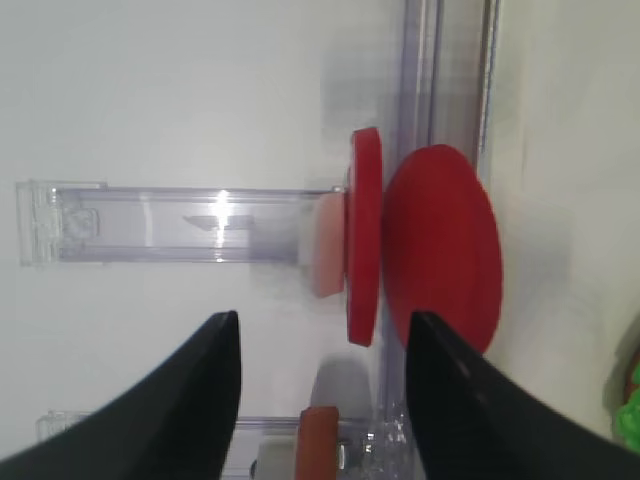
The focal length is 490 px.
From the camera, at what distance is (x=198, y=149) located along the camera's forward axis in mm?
224

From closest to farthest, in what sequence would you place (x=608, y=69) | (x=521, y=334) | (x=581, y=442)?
(x=581, y=442)
(x=608, y=69)
(x=521, y=334)

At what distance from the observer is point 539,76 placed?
0.214 m

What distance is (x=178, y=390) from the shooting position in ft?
0.265

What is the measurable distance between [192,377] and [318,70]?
16.3cm

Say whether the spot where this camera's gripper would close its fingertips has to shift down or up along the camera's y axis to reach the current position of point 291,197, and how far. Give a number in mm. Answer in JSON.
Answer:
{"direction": "up", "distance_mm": 37}

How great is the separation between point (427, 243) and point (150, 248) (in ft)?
0.432

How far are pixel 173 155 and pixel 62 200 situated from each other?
0.056 metres

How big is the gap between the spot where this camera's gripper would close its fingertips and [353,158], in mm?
61

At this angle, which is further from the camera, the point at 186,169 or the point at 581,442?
the point at 186,169

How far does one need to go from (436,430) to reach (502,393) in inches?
0.84

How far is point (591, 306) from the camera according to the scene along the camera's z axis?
0.758 feet

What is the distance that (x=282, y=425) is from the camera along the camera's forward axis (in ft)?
0.806

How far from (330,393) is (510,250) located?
0.111 m

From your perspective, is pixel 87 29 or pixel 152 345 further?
pixel 152 345

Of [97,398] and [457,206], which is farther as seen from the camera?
[97,398]

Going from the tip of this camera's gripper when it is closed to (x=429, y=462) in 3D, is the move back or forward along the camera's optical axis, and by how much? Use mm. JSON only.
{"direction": "back", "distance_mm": 19}

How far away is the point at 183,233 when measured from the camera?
23.0cm

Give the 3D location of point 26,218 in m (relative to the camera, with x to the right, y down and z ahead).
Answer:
(-0.136, 0.000, 0.229)

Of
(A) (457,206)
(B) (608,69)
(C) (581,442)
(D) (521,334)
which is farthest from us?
(D) (521,334)

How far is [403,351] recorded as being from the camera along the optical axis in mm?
239

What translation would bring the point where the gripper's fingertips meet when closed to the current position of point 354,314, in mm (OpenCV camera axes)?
(9, 2, 32)

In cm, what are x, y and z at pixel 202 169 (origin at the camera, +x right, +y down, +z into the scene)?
(-5.4, -2.2, 22.5)

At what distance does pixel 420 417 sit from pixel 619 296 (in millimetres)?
170

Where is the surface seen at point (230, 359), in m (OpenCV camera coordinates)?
(-0.020, 0.031, 0.106)

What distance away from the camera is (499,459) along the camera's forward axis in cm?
6.5

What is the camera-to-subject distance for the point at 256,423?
0.803ft
